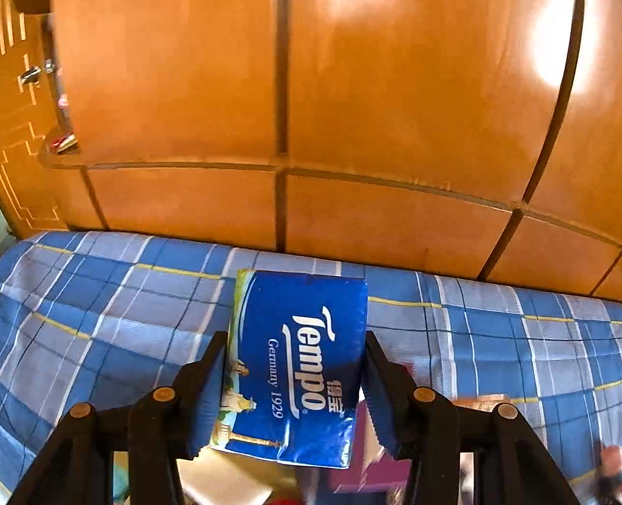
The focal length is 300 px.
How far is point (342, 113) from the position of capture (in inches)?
12.90

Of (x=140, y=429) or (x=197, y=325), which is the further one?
(x=197, y=325)

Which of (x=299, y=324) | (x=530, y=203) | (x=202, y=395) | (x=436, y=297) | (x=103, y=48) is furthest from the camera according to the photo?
(x=436, y=297)

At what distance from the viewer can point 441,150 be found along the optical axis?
339 mm

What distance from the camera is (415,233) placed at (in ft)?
1.425

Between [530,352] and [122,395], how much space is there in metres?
0.635

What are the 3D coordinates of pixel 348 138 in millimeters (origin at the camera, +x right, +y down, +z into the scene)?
(48, -144, 350)

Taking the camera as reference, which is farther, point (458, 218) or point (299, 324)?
point (458, 218)

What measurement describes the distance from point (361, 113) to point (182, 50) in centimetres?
24.1

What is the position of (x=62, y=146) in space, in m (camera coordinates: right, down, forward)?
(-0.533, -0.237, 0.437)

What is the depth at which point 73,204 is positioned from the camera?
0.479 metres

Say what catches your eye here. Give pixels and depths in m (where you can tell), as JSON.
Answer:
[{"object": "purple box", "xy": [357, 465]}, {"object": "blue Tempo tissue pack", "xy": [300, 361], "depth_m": 0.099}, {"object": "blue plaid bed", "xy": [80, 308], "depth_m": 0.369}]

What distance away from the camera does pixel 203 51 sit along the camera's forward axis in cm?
28.2

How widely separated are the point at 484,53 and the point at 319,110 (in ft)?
0.729

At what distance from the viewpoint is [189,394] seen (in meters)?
0.070

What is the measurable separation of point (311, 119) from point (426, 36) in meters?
0.178

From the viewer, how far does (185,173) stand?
41.0 centimetres

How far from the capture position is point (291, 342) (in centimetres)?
10.1
